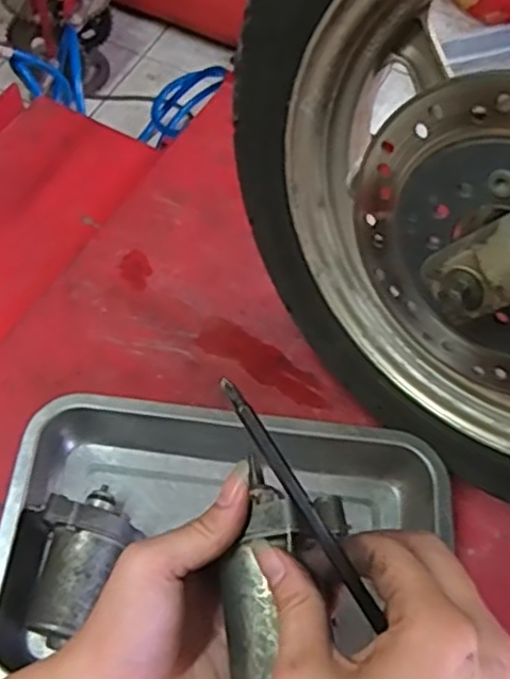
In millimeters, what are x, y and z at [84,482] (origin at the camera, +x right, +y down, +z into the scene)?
(-132, 110, 530)

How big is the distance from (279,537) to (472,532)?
0.283 meters

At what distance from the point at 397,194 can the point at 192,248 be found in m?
0.274

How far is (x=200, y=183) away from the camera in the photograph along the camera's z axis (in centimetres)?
68.6

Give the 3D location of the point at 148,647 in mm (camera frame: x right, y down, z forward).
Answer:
(-46, 132, 294)

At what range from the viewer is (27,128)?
72.6cm

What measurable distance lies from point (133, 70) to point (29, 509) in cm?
95.7

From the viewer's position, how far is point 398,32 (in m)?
0.428

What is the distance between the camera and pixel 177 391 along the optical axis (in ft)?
1.928

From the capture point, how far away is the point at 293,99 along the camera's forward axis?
0.457 meters

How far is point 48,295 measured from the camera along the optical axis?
0.616 metres

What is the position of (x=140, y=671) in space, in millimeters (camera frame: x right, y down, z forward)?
(-49, 141, 292)

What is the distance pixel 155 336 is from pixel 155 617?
336mm

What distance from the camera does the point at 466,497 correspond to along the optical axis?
1.851ft

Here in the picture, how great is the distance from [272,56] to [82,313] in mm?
276

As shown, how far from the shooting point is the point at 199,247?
652mm

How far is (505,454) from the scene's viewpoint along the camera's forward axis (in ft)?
1.617

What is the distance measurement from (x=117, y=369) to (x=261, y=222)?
172 mm
